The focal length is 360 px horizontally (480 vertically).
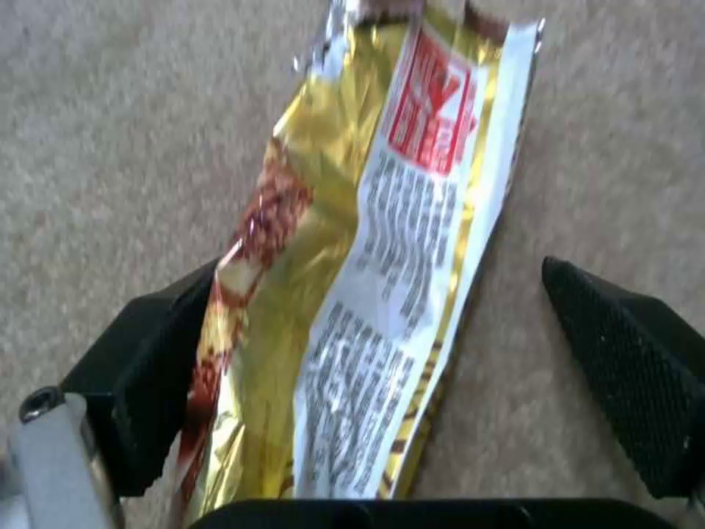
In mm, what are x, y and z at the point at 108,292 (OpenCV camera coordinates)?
(-88, 8, 128)

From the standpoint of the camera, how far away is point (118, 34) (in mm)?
167

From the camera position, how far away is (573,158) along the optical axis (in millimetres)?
140

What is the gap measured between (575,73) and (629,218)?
0.172 feet

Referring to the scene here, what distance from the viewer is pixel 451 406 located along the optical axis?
0.387ft

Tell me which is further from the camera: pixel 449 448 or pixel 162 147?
pixel 162 147

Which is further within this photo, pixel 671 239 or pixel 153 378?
pixel 671 239

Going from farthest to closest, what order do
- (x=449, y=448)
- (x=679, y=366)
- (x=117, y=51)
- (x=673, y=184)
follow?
(x=117, y=51), (x=673, y=184), (x=449, y=448), (x=679, y=366)

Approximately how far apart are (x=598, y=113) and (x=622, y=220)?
0.120 feet

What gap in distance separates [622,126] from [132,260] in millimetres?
194

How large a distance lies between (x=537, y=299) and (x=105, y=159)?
173mm

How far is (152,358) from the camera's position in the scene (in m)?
0.081

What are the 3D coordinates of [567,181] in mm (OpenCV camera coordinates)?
(82, -24, 138)

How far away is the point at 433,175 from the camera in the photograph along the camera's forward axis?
0.120m

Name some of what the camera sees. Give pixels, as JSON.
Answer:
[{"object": "wrapper", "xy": [367, 280]}]

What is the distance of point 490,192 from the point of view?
12.0cm

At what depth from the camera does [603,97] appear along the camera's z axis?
148mm

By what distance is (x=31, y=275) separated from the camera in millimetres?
131
